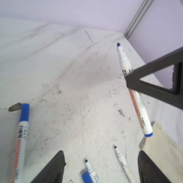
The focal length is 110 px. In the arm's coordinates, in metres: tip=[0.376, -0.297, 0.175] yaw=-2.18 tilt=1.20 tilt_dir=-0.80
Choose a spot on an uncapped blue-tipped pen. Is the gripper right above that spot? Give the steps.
Uncapped blue-tipped pen: pixel (140, 108)
Spot straight below the gripper: (67, 174)
Offset right in the image ≈ 0.052 m
Offset up in the image ≈ 0.057 m
Image right, in the arm's axes = (cos(yaw), sin(yaw)) = (cos(-2.18), sin(-2.18)) = (-0.572, -0.820)
Image up, in the arm's axes = (-sin(yaw), cos(yaw)) = (0.820, -0.572)
Move = offset right × image right + offset up × image up = 0.052 × (-0.572, -0.820) + 0.057 × (0.820, -0.572) = (0.017, -0.075) m
Target = tip + move = (0.376, -0.297) + (0.017, -0.075) = (0.393, -0.372) m
Length of the move = √(0.017² + (-0.075)²) = 0.077 m
Lined up (within 0.02 m)? 0.077 ≥ 0.02, so no
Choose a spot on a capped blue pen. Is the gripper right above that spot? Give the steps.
Capped blue pen: pixel (21, 138)
Spot straight below the gripper: (67, 174)
Offset right in the image ≈ -0.090 m
Offset up in the image ≈ 0.043 m
Image right, in the arm's axes = (cos(yaw), sin(yaw)) = (cos(-2.18), sin(-2.18)) = (-0.572, -0.820)
Image up, in the arm's axes = (-sin(yaw), cos(yaw)) = (0.820, -0.572)
Move = offset right × image right + offset up × image up = -0.090 × (-0.572, -0.820) + 0.043 × (0.820, -0.572) = (0.087, 0.049) m
Target = tip + move = (0.376, -0.297) + (0.087, 0.049) = (0.463, -0.248) m
Length of the move = √(0.087² + 0.049²) = 0.100 m
Lined up (within 0.02 m)? 0.100 ≥ 0.02, so no
